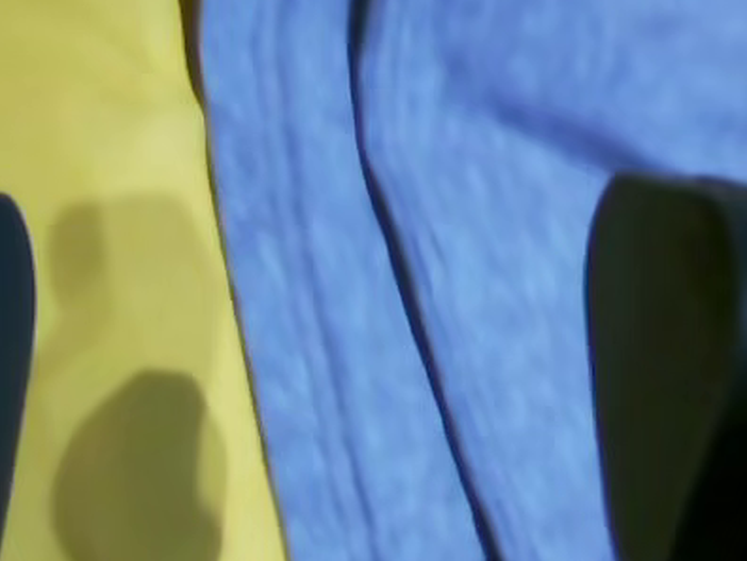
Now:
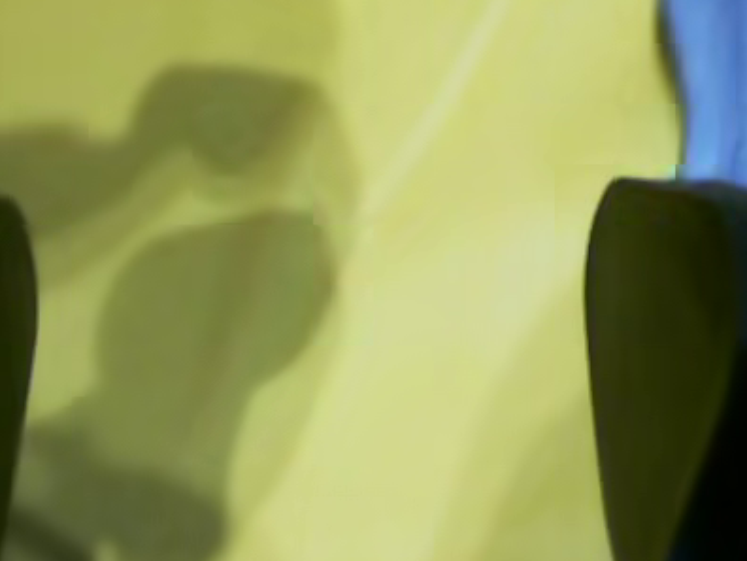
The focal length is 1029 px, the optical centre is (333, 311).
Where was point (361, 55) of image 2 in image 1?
out of view
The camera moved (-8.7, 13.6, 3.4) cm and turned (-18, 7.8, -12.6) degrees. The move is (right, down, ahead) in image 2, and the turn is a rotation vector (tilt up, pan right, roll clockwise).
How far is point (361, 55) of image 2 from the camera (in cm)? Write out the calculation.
Match in image 1: out of view, so can't triangulate
Depth by eye ≈ 15.3 cm
